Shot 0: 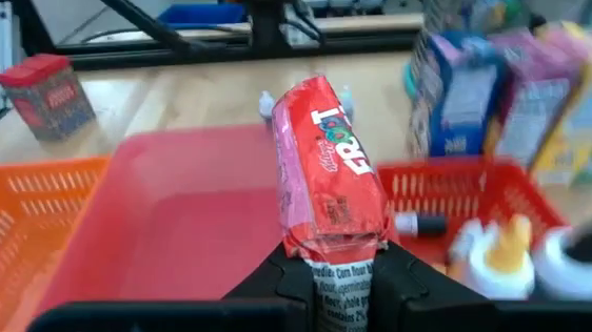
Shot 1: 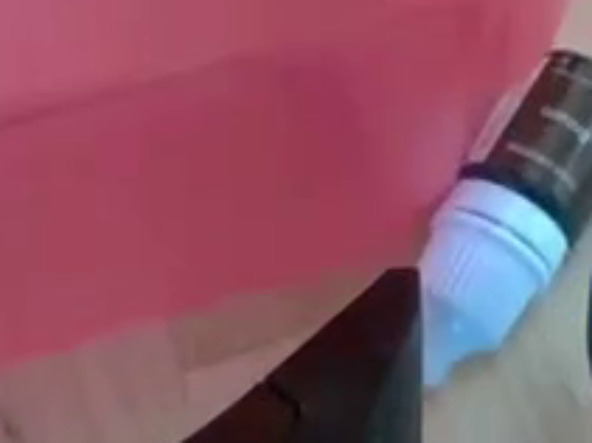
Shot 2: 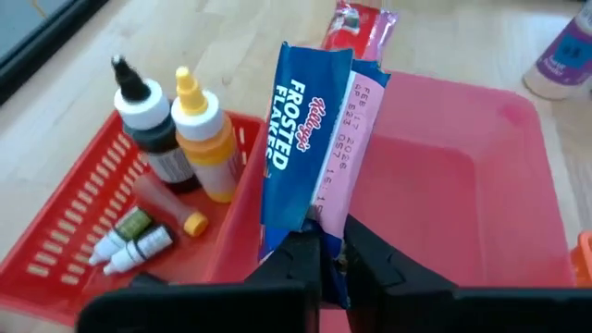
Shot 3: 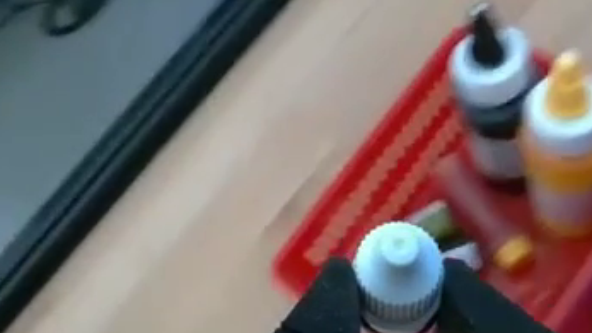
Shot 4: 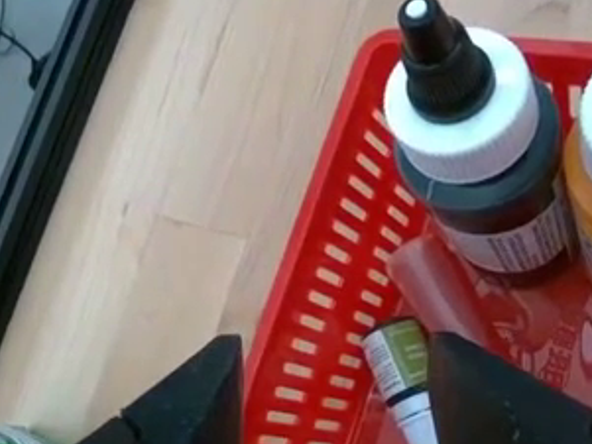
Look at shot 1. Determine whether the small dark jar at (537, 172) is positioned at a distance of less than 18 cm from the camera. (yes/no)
Yes.
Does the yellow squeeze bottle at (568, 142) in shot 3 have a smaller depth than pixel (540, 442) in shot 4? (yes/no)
No.
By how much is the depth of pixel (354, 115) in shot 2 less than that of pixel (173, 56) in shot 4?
21.0 cm.
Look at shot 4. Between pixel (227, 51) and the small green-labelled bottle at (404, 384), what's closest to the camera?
The small green-labelled bottle at (404, 384).
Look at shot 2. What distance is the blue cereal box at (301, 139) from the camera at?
Around 8.3 cm.
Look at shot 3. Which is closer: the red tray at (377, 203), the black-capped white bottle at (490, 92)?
The black-capped white bottle.
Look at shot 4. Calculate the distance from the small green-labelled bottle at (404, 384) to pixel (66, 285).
Around 16.5 cm.
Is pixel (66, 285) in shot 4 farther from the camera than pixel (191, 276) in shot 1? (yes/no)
Yes.
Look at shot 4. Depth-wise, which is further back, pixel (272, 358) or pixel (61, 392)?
Pixel (61, 392).
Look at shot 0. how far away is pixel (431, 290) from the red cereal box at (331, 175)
Around 3.7 cm.
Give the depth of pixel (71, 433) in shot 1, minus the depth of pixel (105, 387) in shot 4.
-12.1 cm.
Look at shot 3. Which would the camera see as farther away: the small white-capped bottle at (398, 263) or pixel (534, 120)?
Pixel (534, 120).
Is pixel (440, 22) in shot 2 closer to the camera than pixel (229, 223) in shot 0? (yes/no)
No.
